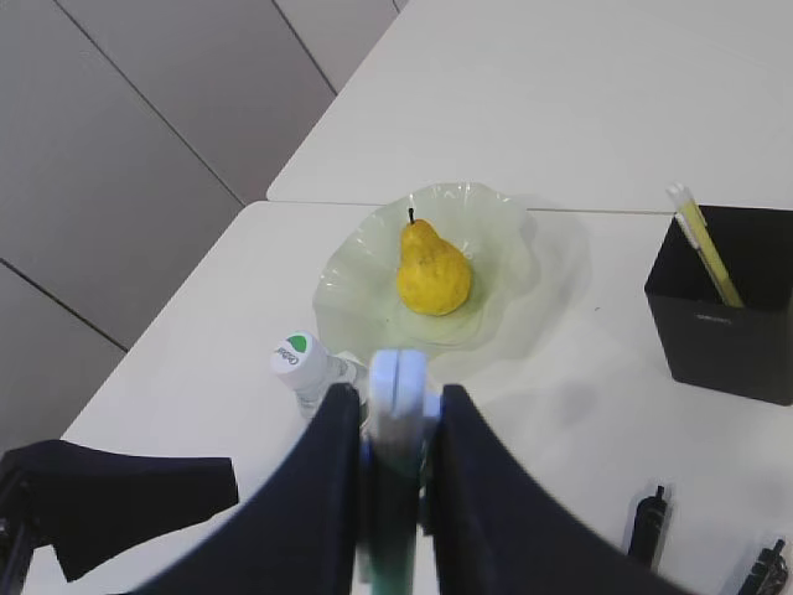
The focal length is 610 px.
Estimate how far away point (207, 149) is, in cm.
140.4
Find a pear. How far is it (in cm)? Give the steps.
Location: (434, 278)
Edge pixels: (400, 259), (468, 266)
Size in pixels = sqrt((468 - 400)^2 + (266 - 259)^2) = 68 px
Actual size ≈ 6.2 cm
Depth = focal length * actual size / size in pixels = 610 * 6.2 / 68 = 55.6 cm
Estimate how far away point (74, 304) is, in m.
1.197
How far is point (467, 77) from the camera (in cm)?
85.6
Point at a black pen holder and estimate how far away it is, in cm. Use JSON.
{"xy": [722, 347], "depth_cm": 36.9}
